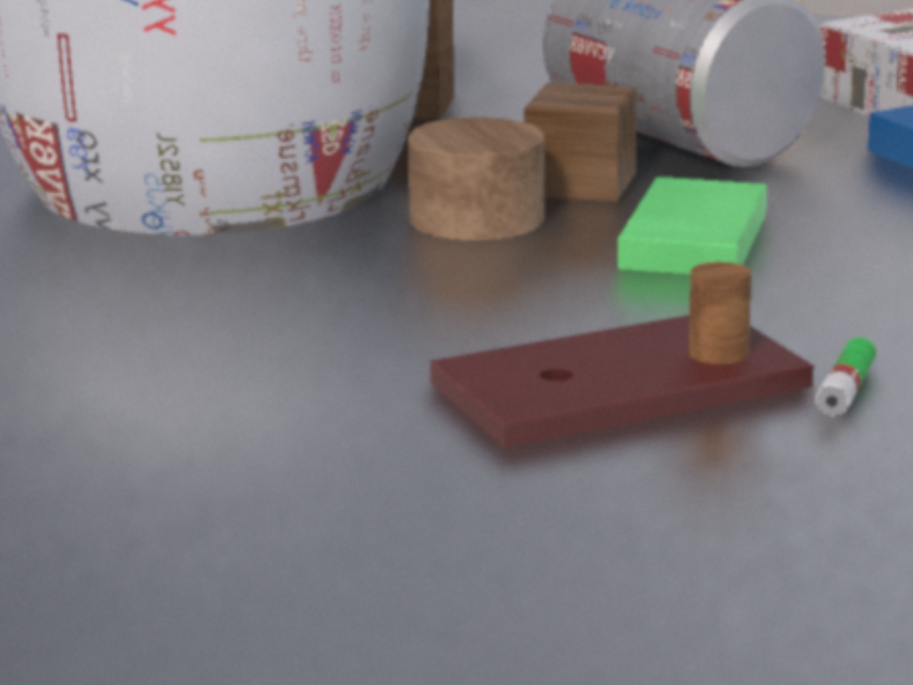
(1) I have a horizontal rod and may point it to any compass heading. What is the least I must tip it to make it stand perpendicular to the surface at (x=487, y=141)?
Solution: 90 deg
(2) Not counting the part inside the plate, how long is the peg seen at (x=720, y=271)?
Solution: 1.1 in
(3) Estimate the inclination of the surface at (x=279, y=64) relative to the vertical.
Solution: 4 deg
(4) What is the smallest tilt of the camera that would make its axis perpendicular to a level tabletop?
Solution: 69 deg
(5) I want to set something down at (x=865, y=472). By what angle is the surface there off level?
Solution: 0 deg
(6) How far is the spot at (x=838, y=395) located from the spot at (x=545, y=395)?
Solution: 3.6 in
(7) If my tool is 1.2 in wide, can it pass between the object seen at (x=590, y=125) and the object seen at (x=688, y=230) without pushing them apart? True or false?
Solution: false
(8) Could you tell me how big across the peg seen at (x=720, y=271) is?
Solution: 0.8 in
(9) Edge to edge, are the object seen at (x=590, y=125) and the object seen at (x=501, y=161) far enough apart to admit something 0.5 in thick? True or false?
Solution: false
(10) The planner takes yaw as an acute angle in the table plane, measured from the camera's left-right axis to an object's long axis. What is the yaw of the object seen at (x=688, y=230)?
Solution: 75 deg
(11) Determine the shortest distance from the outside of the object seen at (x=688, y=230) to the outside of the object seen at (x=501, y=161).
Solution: 1.6 in
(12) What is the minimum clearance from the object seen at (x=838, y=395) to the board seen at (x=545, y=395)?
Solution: 0.2 in
